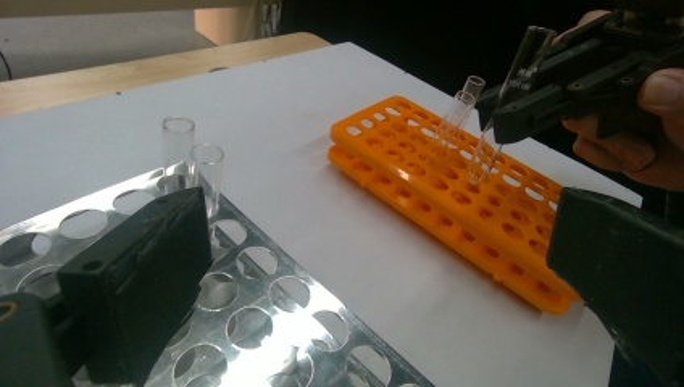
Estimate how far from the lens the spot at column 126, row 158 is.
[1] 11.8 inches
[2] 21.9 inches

1

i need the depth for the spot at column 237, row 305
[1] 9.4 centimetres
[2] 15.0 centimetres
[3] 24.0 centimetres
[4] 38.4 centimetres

2

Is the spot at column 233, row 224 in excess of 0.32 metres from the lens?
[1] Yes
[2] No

2

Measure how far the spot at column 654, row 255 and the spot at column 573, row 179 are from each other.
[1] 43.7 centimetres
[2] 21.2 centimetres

1

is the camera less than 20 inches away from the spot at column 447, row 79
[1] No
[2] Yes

1

